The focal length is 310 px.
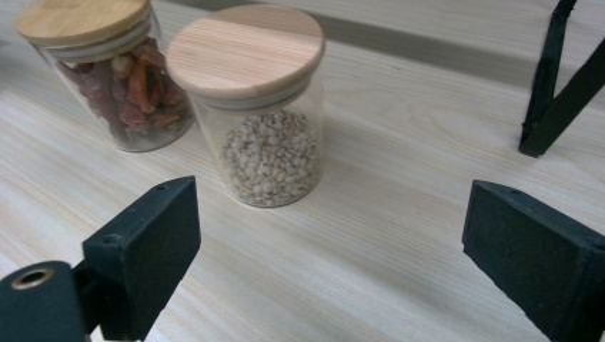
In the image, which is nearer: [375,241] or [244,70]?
[244,70]

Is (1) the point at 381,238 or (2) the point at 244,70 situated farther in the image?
(1) the point at 381,238

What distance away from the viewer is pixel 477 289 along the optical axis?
0.475 ft

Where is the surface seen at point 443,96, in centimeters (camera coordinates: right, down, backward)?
(10.5, -5.5, -22.9)

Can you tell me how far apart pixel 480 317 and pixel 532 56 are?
8.94 inches

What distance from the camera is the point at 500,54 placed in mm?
258

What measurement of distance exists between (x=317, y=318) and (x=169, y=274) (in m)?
0.088

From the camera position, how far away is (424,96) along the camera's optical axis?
0.756ft

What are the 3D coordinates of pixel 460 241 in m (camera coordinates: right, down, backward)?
(0.082, 0.037, -0.160)

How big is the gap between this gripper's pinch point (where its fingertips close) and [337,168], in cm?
8.3

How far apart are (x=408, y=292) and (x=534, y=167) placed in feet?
0.376

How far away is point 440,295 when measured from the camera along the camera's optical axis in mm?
144

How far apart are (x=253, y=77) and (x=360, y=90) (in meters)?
0.143

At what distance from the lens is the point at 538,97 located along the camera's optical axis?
8.51 inches

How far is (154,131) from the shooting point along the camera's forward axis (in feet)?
0.669

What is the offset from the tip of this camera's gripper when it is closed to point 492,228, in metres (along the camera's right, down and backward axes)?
(0.042, 0.009, 0.031)

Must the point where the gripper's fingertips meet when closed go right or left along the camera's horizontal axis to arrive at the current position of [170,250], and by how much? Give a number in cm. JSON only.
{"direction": "left", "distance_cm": 4.1}

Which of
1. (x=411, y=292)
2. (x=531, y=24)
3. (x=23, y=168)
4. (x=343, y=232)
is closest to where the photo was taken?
(x=411, y=292)

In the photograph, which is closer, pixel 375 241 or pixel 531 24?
pixel 375 241

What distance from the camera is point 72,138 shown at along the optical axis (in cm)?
22.6

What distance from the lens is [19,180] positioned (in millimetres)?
204

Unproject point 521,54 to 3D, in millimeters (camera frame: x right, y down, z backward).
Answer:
(183, -97, -256)

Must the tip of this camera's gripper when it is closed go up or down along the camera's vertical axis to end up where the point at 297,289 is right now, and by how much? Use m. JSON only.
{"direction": "down", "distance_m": 0.051}

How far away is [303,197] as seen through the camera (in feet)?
0.598

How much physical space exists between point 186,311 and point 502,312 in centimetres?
14.5

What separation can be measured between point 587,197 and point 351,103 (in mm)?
150

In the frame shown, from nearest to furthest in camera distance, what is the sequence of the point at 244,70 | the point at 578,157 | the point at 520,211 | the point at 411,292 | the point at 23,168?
the point at 520,211
the point at 244,70
the point at 411,292
the point at 578,157
the point at 23,168
